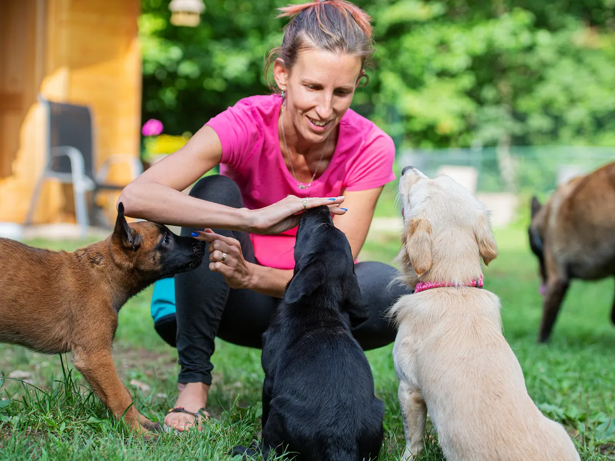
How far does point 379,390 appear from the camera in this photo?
12.0 ft

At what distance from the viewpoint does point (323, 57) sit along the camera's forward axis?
9.82ft

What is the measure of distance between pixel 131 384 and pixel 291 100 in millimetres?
1683

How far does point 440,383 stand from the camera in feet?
7.94

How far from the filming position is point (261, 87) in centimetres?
1766

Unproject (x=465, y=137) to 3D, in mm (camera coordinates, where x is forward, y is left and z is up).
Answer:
(24094, -5791, 3423)

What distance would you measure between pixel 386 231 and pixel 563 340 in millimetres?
7819

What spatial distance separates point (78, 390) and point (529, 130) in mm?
23786

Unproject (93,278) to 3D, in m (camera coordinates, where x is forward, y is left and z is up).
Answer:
(3.08, 1.01, -0.23)

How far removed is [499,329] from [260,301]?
124cm

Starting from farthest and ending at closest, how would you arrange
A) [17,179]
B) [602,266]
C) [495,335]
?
[17,179] > [602,266] > [495,335]

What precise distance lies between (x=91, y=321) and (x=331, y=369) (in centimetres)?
118

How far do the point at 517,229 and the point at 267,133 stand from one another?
16247 mm

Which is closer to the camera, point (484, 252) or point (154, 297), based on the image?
point (484, 252)

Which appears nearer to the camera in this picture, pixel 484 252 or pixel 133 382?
pixel 484 252

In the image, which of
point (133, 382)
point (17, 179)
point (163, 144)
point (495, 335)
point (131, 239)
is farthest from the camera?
point (163, 144)

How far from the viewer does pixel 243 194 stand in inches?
139

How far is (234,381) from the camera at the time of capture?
386 centimetres

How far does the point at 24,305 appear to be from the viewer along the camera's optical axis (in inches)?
114

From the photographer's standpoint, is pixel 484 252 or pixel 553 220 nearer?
pixel 484 252

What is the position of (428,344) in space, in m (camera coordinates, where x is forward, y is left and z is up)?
(2.57, -0.47, -0.45)

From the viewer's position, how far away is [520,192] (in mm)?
20062

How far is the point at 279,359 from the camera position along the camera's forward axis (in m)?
2.58
